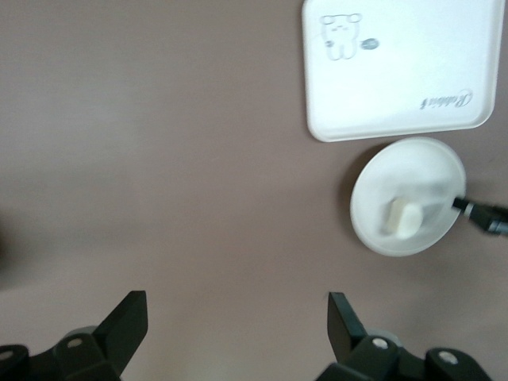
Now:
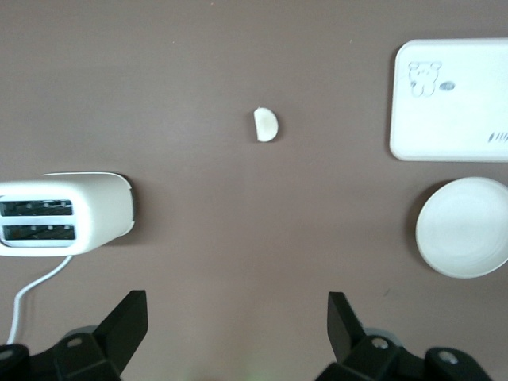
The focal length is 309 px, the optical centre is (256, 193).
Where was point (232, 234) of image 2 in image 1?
[133, 257]
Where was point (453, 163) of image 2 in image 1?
[385, 139]
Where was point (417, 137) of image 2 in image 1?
[340, 112]
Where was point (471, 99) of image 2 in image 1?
[399, 59]
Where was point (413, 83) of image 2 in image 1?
[330, 43]
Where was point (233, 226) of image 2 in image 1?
[132, 247]
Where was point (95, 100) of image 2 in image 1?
out of view
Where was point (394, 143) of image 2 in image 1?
[314, 122]
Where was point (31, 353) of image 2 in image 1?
on the gripper
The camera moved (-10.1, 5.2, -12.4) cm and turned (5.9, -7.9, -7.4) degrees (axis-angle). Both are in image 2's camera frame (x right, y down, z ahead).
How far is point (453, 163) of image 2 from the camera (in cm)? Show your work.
In image 1: (385, 139)
Lens distortion: small
Without the rotation = (385, 139) rotated by (-5.9, 7.9, 7.4) degrees = (441, 189)
Disparity in y = 189 - 163 = 26 px
Pixels from centre = 189 - 193 = -4 px
Depth = (focal length * move down - pixels from centre * move ahead) / disparity = (309 * 5.2 - (-4) * (-12.4)) / 26 = (1606.8 - 49.6) / 26 = 1557.2 / 26 = 59.9 cm
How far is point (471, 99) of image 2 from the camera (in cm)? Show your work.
In image 1: (399, 59)
Lens distortion: small
Without the rotation = (399, 59) rotated by (-5.9, 7.9, 7.4) degrees = (463, 109)
Disparity in y = 109 - 99 = 10 px
Pixels from centre = 109 - 193 = -84 px
Depth = (focal length * move down - pixels from centre * move ahead) / disparity = (309 * 5.2 - (-84) * (-12.4)) / 10 = (1606.8 - 1041.6) / 10 = 565.2 / 10 = 56.5 cm
